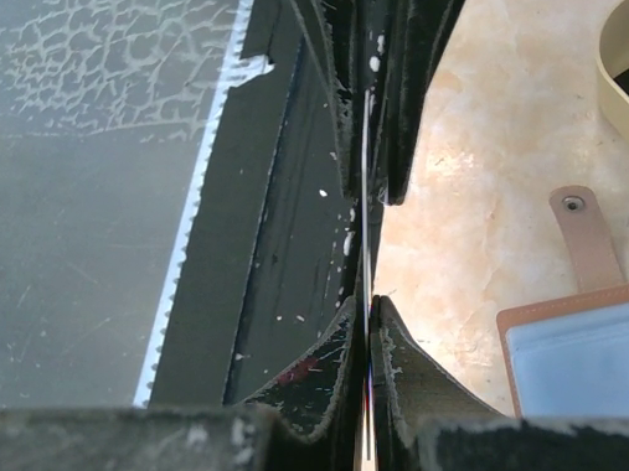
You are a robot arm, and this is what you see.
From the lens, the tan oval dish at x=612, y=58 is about 0.254 metres away.
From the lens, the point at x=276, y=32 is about 0.398 metres away.
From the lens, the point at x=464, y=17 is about 0.332 metres away.
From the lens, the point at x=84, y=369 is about 0.368 metres away.
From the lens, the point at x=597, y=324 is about 0.227 metres away.
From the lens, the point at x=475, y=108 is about 0.306 metres away.
